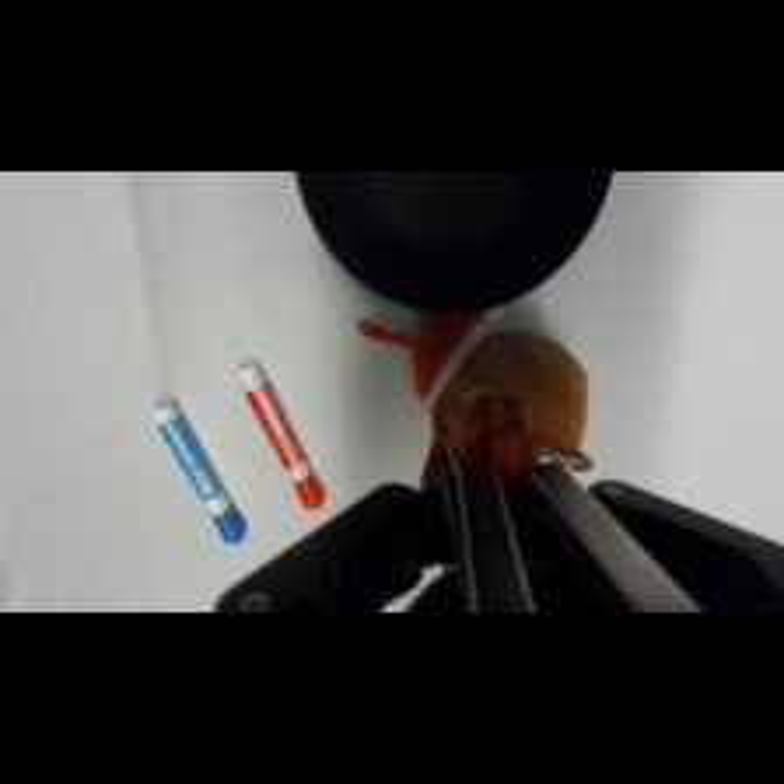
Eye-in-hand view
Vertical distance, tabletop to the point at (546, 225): 3.0 centimetres
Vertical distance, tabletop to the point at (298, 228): 0.0 centimetres
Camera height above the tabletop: 31.6 centimetres
